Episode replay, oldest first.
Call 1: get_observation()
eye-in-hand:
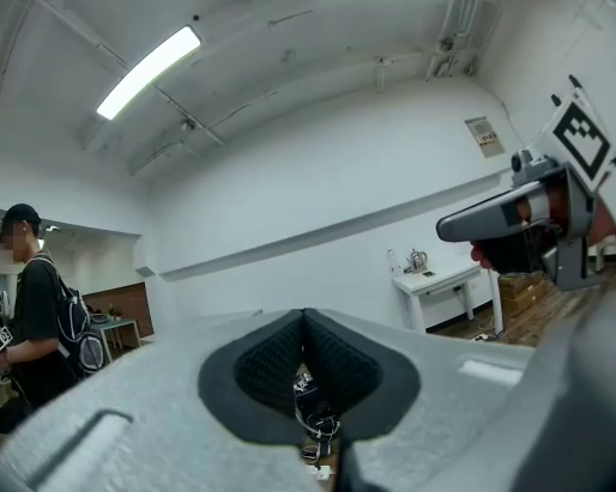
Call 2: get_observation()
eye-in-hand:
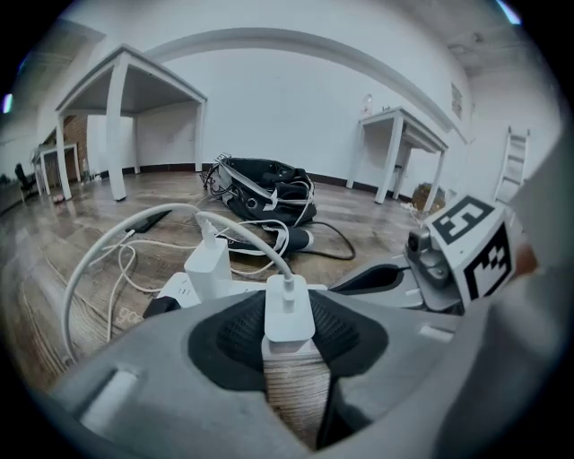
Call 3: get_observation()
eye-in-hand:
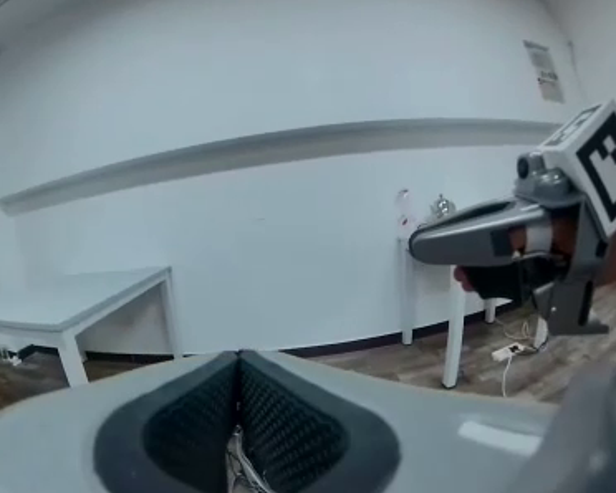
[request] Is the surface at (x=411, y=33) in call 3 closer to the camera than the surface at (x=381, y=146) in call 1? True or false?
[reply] True
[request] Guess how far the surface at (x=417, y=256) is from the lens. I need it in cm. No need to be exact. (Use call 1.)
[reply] Approximately 169 centimetres
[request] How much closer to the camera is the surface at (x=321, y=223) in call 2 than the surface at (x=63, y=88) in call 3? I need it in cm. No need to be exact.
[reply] 66 centimetres
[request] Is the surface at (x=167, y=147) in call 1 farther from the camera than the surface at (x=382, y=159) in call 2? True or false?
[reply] True
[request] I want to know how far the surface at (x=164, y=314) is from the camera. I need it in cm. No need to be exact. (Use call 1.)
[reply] Approximately 236 centimetres
